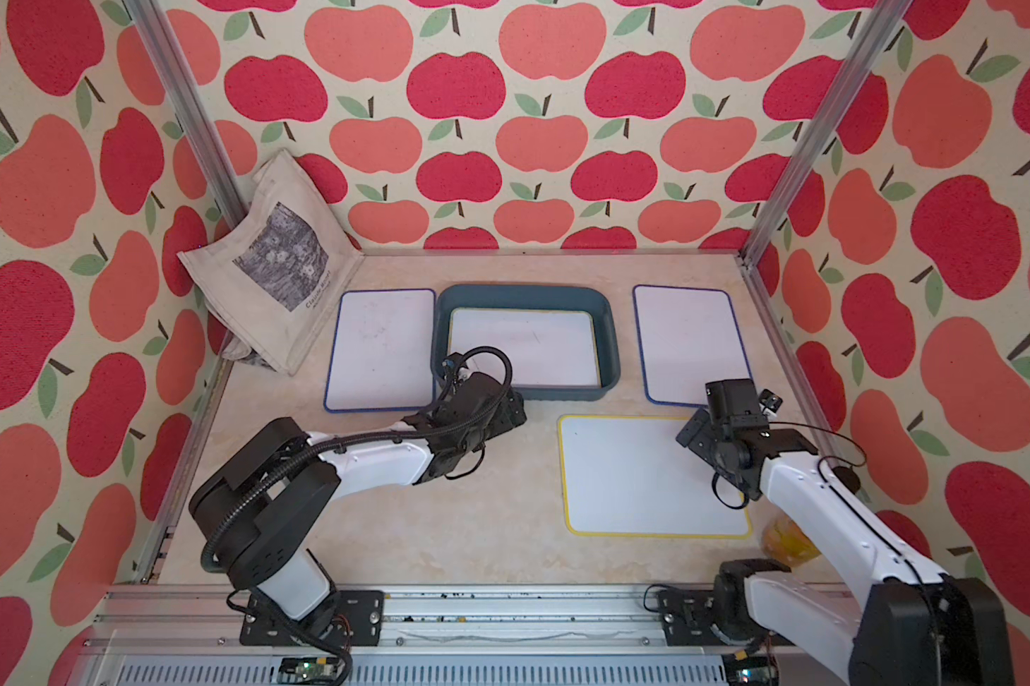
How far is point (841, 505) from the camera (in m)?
0.510
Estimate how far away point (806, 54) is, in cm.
91.9
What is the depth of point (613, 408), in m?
0.977
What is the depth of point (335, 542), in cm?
82.7
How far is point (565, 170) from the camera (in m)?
1.108
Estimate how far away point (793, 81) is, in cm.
95.3
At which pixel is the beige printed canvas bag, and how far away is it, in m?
(270, 285), 1.041 m
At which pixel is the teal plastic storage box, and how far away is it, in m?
(543, 297), 1.068 m
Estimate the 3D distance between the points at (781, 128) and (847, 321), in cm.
39.6
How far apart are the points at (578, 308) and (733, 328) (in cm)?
32.4
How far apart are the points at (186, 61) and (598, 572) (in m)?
1.106
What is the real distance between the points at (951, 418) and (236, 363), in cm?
119.1
